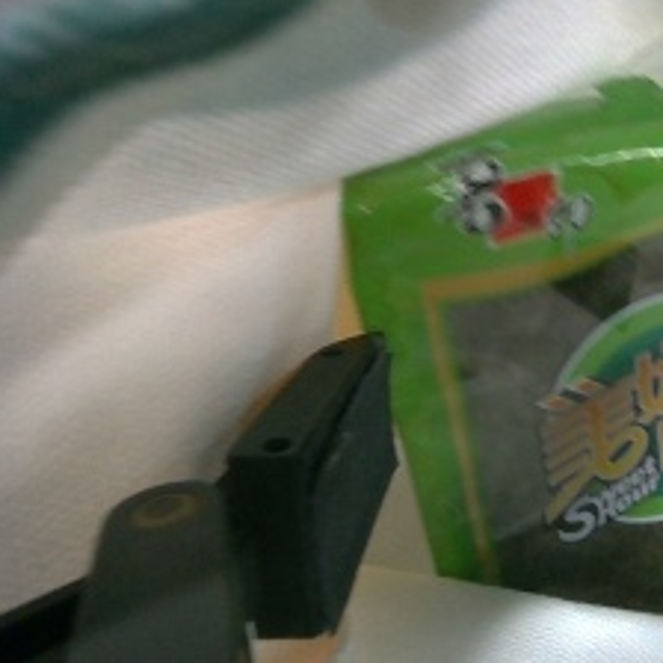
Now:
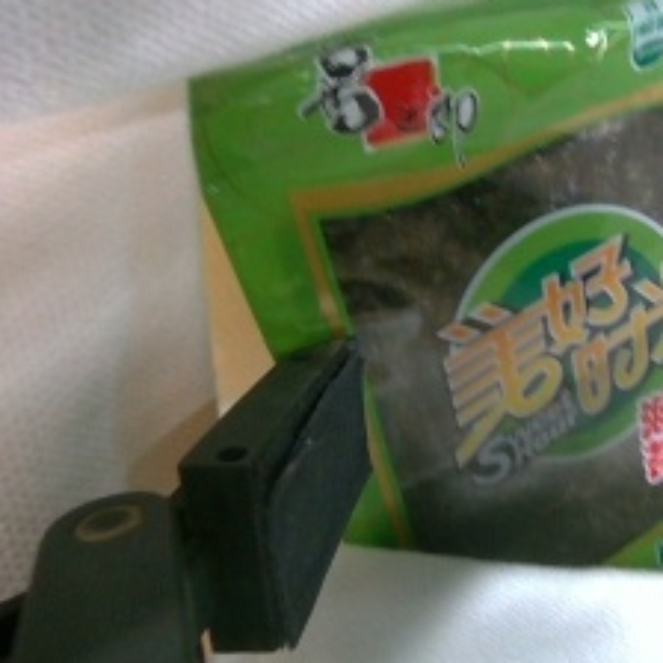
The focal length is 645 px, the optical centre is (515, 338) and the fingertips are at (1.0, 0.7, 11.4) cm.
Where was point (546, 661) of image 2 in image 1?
out of view
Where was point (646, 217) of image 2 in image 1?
out of view
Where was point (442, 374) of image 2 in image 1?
[538, 439]
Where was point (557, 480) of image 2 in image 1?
[636, 539]
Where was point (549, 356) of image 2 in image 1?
[636, 425]
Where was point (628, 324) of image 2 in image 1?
out of view
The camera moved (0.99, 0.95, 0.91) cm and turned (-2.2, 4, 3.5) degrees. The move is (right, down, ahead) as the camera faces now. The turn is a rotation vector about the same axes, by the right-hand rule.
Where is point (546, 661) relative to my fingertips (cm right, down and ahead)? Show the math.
Match in image 1: out of view, so can't triangulate
Depth ≈ 12.7 cm
Right of the camera = (x − centre x) × depth / focal length = (546 − 515) × 12.7 / 645 = 0.6 cm
Down from the camera = (y − centre y) × depth / focal length = (661 − 338) × 12.7 / 645 = 6.4 cm
From the fingertips = (right, down, depth) − fingertips = (0.6, 6.4, 12.7) − (1.0, 0.7, 11.4) = (-0.4, 5.7, 1.3) cm
Would closing now pinch that exact spot? no
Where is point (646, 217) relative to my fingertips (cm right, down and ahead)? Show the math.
Match in image 1: out of view, so can't triangulate
Depth ≈ 12.1 cm
Right of the camera = (x − centre x) × depth / focal length = (646 − 515) × 12.1 / 645 = 2.5 cm
Down from the camera = (y − centre y) × depth / focal length = (217 − 338) × 12.1 / 645 = -2.3 cm
From the fingertips = (right, down, depth) − fingertips = (2.5, -2.3, 12.1) − (1.0, 0.7, 11.4) = (1.5, -3.0, 0.7) cm
Would closing now pinch that exact spot? no
